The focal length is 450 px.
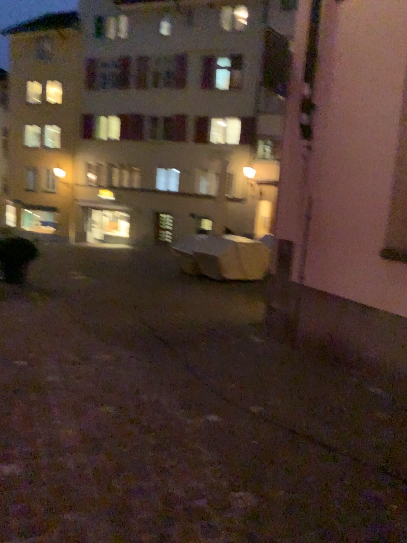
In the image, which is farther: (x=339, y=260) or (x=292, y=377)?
(x=339, y=260)

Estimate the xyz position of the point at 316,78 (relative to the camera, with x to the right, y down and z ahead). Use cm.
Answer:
(106, -174, 420)

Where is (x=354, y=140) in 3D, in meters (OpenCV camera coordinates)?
(1.26, -1.05, 3.75)

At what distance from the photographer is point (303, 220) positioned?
173 inches

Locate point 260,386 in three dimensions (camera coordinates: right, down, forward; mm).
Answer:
(449, 932, 3480)

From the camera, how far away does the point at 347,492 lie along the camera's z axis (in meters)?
2.13

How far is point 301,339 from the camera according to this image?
14.0 ft

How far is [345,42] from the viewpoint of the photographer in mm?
3924

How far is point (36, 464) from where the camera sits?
225 cm

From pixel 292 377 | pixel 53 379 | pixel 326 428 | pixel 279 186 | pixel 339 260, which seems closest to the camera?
pixel 326 428

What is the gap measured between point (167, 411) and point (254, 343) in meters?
1.79

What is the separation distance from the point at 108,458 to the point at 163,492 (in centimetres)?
41

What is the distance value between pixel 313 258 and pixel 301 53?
1903mm

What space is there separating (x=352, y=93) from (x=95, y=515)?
3.57 m

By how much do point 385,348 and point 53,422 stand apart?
2.57 m

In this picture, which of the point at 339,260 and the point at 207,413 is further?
the point at 339,260

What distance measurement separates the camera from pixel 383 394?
10.8 feet

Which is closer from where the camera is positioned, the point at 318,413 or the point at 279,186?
the point at 318,413

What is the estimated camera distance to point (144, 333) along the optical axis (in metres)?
4.74

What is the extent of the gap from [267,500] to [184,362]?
6.60ft

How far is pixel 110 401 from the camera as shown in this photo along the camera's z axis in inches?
121

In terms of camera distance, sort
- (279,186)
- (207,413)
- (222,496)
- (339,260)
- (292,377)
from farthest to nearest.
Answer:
(279,186), (339,260), (292,377), (207,413), (222,496)

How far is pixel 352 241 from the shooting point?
149 inches
